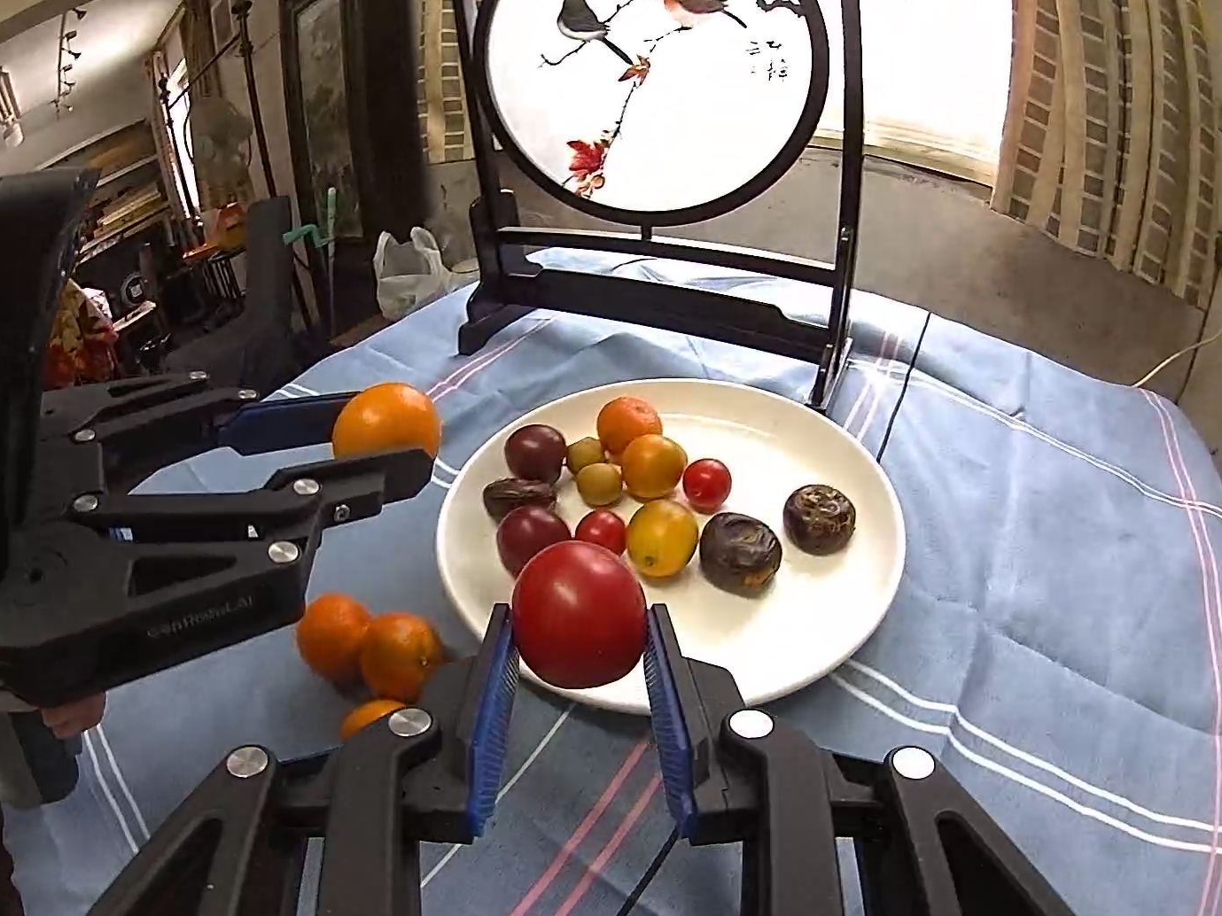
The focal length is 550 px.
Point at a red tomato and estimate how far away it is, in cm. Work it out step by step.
Position in the image: (576, 605)
Edges: (512, 614), (646, 614)
Size in the image = 646 - 512 = 134 px
True size ≈ 2.9 cm
Distance from the camera = focal length × true size / size in the image = 550 × 2.9 / 134 = 11.9 cm
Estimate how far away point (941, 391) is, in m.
0.405
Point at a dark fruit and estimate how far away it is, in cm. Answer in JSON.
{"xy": [738, 553], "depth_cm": 26.0}
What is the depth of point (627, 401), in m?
0.352
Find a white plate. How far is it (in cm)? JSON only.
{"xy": [822, 605], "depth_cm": 25.2}
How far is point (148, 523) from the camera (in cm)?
9.8
